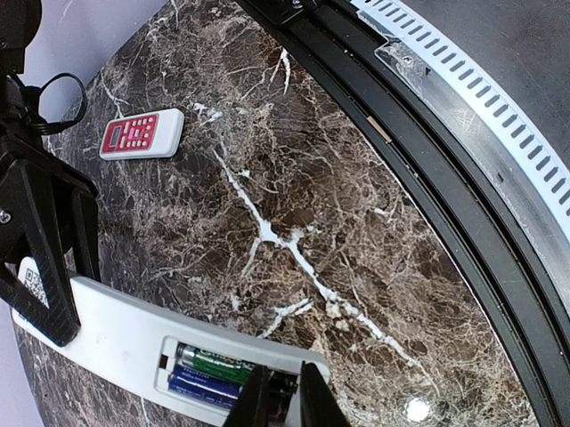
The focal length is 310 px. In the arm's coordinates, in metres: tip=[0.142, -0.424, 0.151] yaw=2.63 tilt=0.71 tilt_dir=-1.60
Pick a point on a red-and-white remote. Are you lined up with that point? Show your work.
Red-and-white remote: pixel (149, 135)
Where the gripper would land if lowered straight down: (287, 374)
Gap right in the picture ≈ -0.203 m
Gap up in the picture ≈ 0.183 m
Picture right, in the arm's axes = (cos(yaw), sin(yaw)) = (cos(2.63), sin(2.63)) = (-0.872, 0.490)
Picture up, in the arm's axes = (-sin(yaw), cos(yaw)) = (-0.490, -0.872)
Move = gap right · picture right + gap up · picture up = -0.203 · (-0.872, 0.490) + 0.183 · (-0.490, -0.872) = (0.087, -0.259) m
Target = tip + move = (0.142, -0.424) + (0.087, -0.259) = (0.229, -0.683) m
Length of the move = √(0.087² + (-0.259)²) = 0.273 m
Lined up (within 0.02 m)? 0.273 ≥ 0.02, so no
